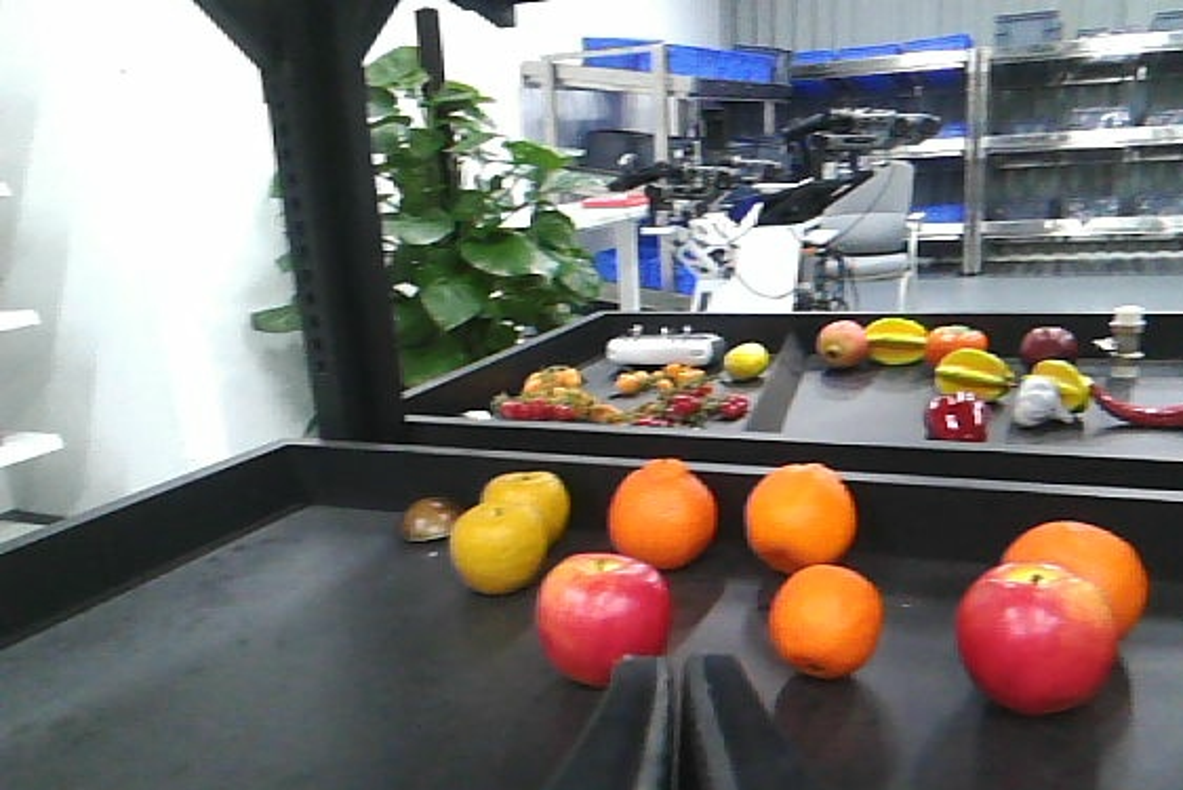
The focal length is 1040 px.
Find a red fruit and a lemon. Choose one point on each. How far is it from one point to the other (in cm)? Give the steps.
Red fruit: pixel (1036, 633), depth ≈ 62.7 cm
Lemon: pixel (497, 538), depth ≈ 86.6 cm
Gap in the image plane ≈ 36.5 cm
Depth gap = 86.6 - 62.7 = 23.9 cm
Straight-line distance = √(gap in the image plane² + depth gap²) = √(36.5² + 23.9²) = 43.6 cm
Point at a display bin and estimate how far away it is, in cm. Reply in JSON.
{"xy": [321, 784], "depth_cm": 63.0}
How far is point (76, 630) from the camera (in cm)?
85.7
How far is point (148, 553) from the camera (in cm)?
97.6
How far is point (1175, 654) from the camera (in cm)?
73.0
